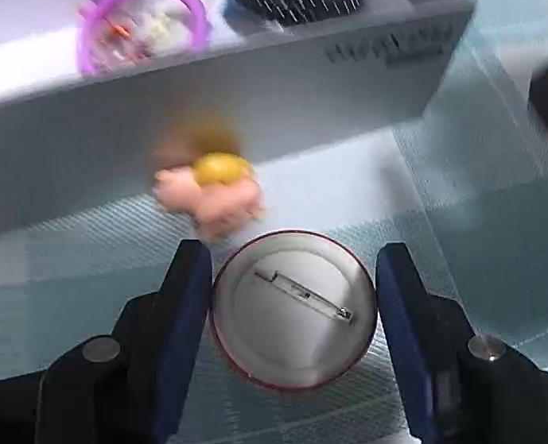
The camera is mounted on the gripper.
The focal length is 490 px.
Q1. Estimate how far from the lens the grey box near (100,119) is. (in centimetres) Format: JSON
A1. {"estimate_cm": 12.3}

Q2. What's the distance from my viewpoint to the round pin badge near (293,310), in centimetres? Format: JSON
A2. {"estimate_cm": 12.3}

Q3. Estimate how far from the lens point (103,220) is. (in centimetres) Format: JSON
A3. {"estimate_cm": 16.1}

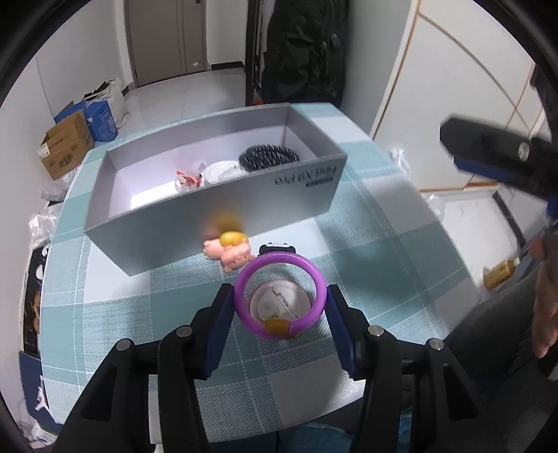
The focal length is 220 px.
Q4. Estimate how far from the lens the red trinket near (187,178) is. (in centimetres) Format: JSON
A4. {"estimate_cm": 17.9}

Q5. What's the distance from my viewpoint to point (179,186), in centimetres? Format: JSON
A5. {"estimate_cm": 18.5}

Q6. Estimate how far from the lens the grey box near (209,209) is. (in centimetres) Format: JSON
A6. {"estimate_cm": 12.6}

